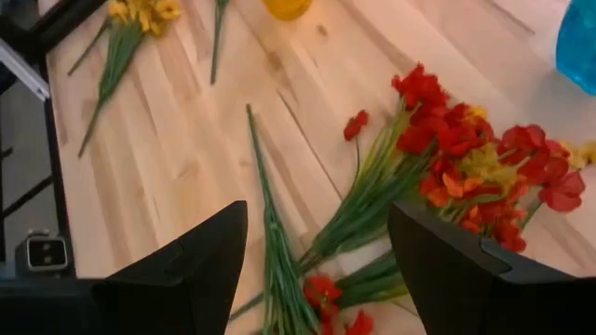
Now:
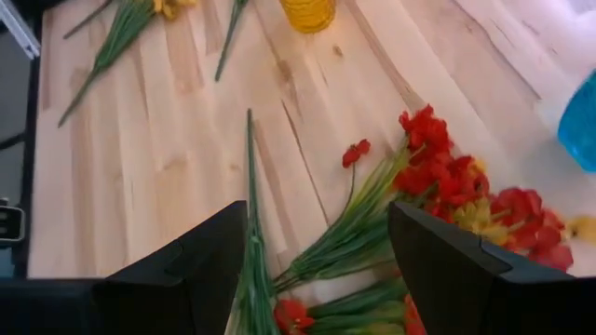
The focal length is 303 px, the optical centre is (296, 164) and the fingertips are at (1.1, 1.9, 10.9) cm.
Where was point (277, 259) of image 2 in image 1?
[298, 240]
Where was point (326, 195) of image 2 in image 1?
[335, 172]
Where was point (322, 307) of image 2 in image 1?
[349, 277]
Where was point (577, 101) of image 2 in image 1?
[568, 26]
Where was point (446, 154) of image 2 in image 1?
[443, 107]
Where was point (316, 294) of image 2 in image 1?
[341, 267]
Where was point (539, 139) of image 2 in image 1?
[538, 73]
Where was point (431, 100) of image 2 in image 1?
[421, 58]
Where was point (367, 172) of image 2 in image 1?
[370, 141]
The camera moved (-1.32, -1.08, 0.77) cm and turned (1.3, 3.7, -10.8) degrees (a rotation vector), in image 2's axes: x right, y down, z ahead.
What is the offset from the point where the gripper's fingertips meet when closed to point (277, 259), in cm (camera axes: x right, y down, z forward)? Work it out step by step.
Same point in image 1: (298, 240)
Lens distortion: small, but the shift is too small to rely on once the turn is undone
Estimated depth: about 29.3 cm
Right of the camera = (x - centre x) * depth / focal length = (277 - 296) * 29.3 / 303 = -1.8 cm
Down from the camera = (y - centre y) * depth / focal length = (259 - 164) * 29.3 / 303 = 9.2 cm
Offset = (right, down, depth) - fingertips = (-1.8, 9.2, 29.3) - (1.1, 1.9, 10.9) = (-2.9, 7.3, 18.4) cm
Between the fingers? no
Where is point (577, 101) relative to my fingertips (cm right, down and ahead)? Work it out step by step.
Same point in image 1: (568, 26)
Lens distortion: small
Corrected for the turn = (568, 26) rotated by (-1.3, -3.7, 10.8) degrees = (551, 90)
Disparity in x = 551 - 577 = -26 px
Pixels from centre = 551 - 296 = 255 px
Depth = (focal length * move right - pixels from centre * move ahead) / disparity = (303 * (-1.32) - 255 * 0.77) / (-26) = (-399.96 - 196.35) / (-26) = -596.31 / (-26) = 22.9 cm
Right of the camera: about 21.6 cm
Down from the camera: about -4.8 cm
Offset = (right, down, depth) - fingertips = (21.6, -4.8, 22.9) - (1.1, 1.9, 10.9) = (20.5, -6.7, 12.0) cm
Between the fingers? no
